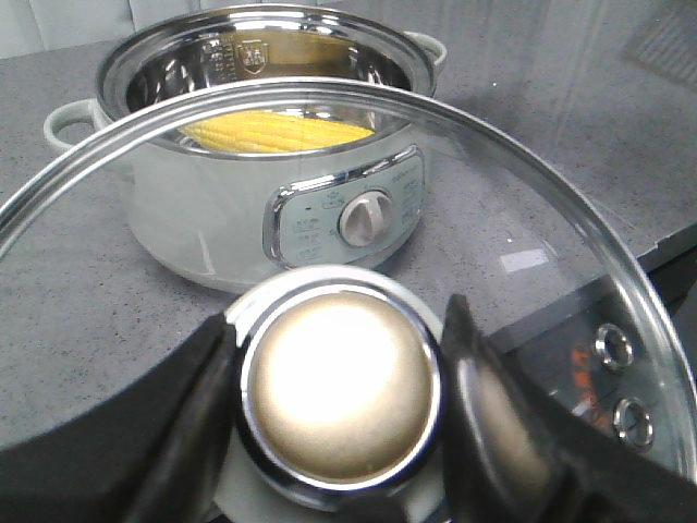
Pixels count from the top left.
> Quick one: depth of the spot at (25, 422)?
32.2 centimeters.
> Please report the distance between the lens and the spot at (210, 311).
38.9 centimeters.
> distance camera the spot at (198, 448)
9.0 centimeters.
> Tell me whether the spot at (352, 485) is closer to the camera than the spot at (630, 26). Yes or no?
Yes.
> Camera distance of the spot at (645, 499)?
6.2 centimeters.
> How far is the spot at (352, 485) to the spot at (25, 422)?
30.4 centimeters.
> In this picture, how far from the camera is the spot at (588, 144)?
56.9 centimeters.
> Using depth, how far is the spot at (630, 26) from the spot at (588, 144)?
38.8 centimeters.
